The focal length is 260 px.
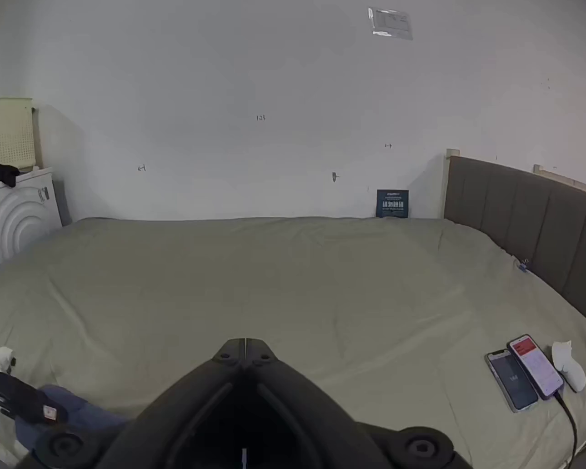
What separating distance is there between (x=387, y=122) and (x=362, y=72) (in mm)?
262

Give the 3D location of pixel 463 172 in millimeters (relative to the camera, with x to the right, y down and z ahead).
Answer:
(769, -263, 982)

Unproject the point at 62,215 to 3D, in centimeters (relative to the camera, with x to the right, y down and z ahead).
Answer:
(-147.3, -11.9, 120.2)

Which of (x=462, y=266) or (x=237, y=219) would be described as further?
(x=237, y=219)

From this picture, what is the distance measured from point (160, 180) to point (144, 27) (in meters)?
0.846

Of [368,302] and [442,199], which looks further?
[442,199]

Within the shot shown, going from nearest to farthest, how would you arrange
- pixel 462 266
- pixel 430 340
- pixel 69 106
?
pixel 430 340, pixel 462 266, pixel 69 106

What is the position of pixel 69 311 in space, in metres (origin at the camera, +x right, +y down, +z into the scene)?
(-0.524, 0.192, 0.439)

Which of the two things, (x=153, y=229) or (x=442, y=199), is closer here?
(x=153, y=229)

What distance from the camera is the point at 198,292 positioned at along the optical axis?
1.906 feet

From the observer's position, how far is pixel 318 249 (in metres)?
0.831

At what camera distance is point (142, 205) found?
1.204m

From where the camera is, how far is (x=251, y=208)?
1230mm

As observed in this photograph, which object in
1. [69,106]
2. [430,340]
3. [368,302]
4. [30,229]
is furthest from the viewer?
[69,106]

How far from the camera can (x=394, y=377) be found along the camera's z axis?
37.3 cm

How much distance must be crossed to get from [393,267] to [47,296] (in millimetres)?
973

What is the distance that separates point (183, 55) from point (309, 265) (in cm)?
111.4

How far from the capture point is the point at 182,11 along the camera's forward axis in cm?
86.9

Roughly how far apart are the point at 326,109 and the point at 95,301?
1.146 metres

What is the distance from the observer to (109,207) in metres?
1.201

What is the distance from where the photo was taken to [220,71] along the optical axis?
1004mm

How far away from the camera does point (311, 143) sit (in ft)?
3.745

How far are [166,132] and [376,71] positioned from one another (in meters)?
1.054
